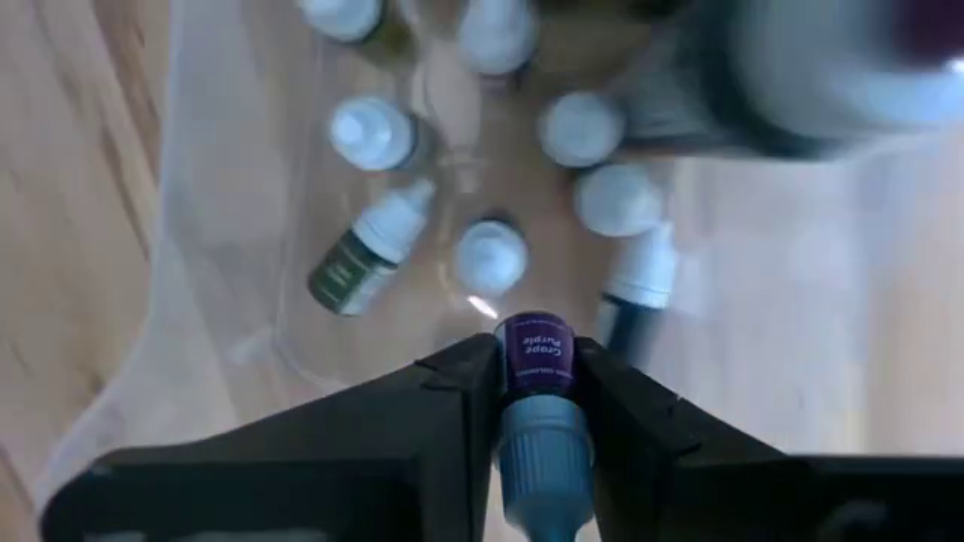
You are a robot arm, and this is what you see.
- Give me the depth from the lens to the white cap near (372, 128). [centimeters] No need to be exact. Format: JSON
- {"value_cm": 12}
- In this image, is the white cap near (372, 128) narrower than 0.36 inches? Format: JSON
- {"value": false}
